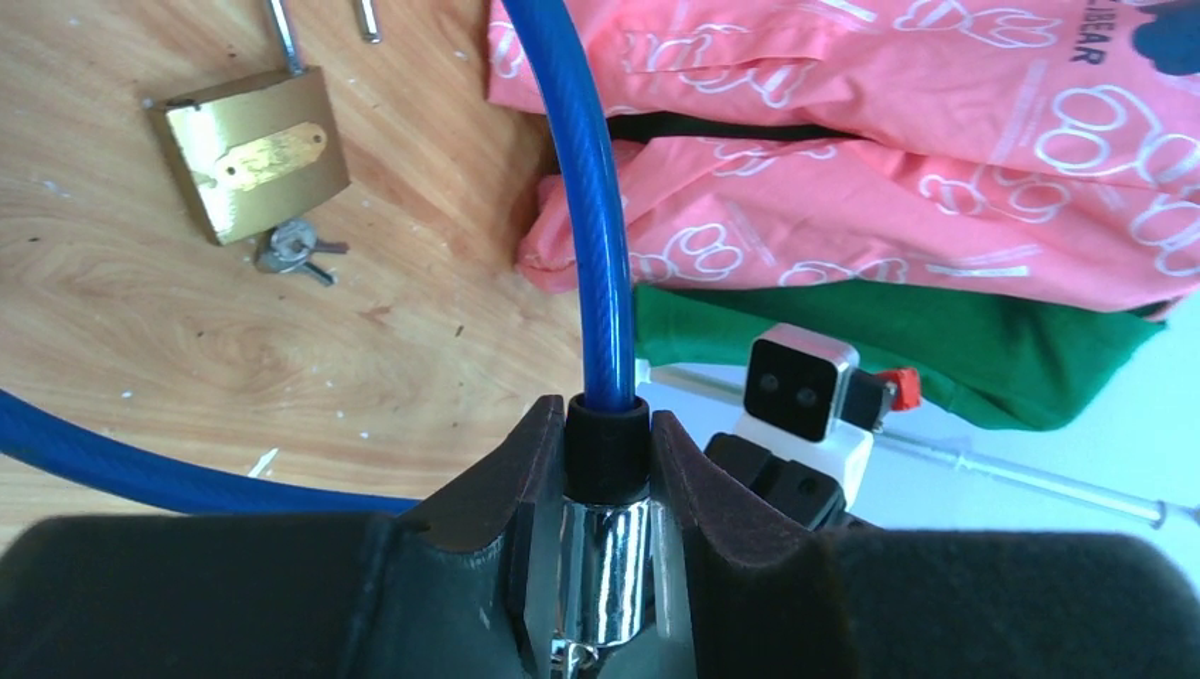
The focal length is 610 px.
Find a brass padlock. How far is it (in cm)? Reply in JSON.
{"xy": [248, 130], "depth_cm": 21.8}
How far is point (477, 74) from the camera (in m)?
0.350
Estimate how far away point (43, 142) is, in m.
0.180
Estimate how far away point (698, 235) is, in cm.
32.7
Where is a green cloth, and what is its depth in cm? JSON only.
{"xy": [1013, 357], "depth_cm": 32.3}
